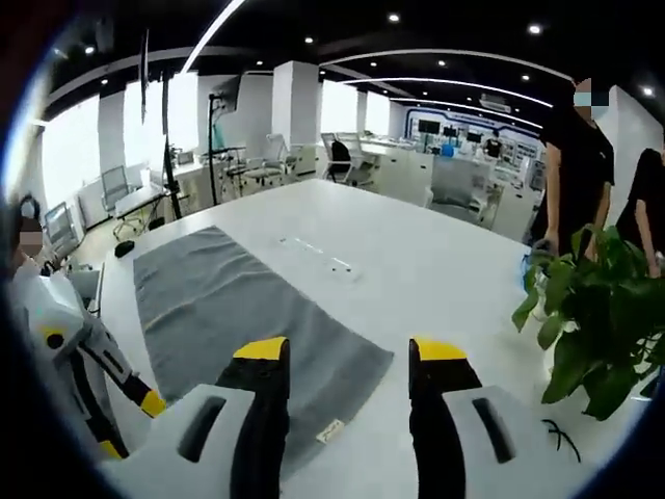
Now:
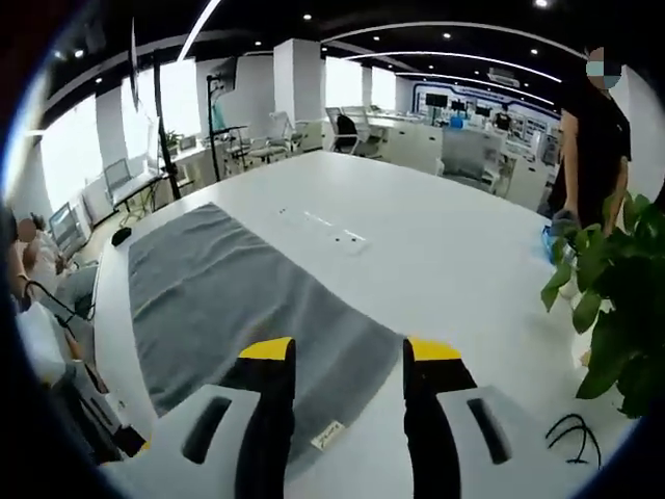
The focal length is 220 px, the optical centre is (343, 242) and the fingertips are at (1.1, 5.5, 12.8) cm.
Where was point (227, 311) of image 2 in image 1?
[235, 331]
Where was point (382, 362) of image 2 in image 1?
[373, 375]
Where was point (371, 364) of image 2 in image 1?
[363, 377]
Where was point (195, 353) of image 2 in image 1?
[209, 367]
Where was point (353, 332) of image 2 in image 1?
[348, 350]
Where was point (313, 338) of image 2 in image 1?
[312, 357]
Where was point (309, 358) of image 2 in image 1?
[307, 373]
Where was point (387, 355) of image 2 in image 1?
[376, 369]
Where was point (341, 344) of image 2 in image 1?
[337, 361]
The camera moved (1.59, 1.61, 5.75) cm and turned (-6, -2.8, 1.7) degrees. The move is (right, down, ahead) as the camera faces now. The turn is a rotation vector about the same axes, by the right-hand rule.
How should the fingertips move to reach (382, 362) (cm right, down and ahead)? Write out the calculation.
Same point in image 1: (373, 375)
Lens distortion: too large to triangulate
Depth ≈ 23.8 cm
Right of the camera ≈ 4.8 cm
Down from the camera ≈ 14.6 cm
From the fingertips = (right, down, depth) - fingertips = (4.8, 14.6, 23.8) - (1.1, 5.5, 12.8) = (3.7, 9.1, 11.0) cm
Would closing now pinch that exact spot? no
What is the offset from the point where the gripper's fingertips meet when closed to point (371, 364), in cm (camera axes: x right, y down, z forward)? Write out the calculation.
Same point in image 1: (363, 377)
Lens distortion: too large to triangulate
Depth ≈ 23.8 cm
Right of the camera ≈ 3.4 cm
Down from the camera ≈ 14.8 cm
From the fingertips = (right, down, depth) - fingertips = (3.4, 14.8, 23.8) - (1.1, 5.5, 12.8) = (2.3, 9.3, 11.0) cm
Would closing now pinch that exact spot? no
